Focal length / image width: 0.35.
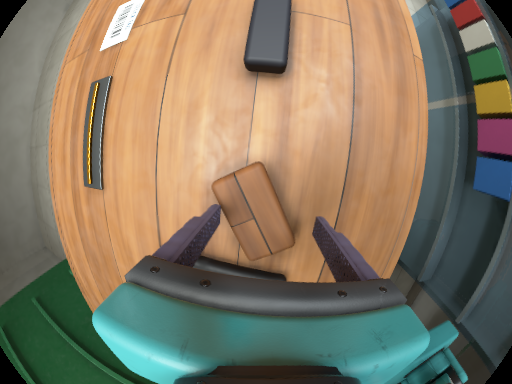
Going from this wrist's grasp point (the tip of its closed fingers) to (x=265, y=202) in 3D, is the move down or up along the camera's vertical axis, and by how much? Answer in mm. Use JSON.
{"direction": "up", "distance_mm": 21}

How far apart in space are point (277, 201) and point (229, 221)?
6.4 centimetres

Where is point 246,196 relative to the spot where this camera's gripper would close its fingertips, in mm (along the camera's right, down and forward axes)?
(-25, -28, 5)

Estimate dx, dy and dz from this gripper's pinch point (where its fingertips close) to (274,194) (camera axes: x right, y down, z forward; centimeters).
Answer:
(0.8, -3.0, 0.6)

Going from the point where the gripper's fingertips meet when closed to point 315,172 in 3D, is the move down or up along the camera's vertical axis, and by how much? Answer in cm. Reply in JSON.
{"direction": "up", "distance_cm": 5.9}

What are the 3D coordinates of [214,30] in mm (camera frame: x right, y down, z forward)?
(-64, -249, 193)

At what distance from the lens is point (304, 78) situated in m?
0.206

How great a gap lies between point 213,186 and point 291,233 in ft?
0.372

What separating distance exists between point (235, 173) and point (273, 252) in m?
0.112

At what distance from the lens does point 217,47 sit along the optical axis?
201 mm

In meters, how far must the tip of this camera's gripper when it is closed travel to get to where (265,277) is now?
0.107

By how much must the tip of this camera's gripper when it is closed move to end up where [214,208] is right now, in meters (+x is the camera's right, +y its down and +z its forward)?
(-0.058, -0.015, -0.017)

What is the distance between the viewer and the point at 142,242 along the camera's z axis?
277mm

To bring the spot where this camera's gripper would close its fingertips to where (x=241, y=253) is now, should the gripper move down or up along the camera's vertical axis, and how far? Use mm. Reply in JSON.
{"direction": "down", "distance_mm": 62}

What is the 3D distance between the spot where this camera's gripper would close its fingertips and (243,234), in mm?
39

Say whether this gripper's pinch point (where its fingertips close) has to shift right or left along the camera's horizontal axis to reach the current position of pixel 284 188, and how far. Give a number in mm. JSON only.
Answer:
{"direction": "right", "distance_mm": 25}

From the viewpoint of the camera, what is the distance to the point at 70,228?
11.66 inches

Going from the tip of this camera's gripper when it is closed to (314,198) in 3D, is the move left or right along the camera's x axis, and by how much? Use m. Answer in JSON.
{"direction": "right", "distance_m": 0.068}

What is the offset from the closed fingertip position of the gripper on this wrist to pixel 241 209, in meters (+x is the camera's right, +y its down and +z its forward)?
(-0.031, -0.012, 0.009)

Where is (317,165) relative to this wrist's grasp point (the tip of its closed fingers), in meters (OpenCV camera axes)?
(0.070, -0.069, 0.027)
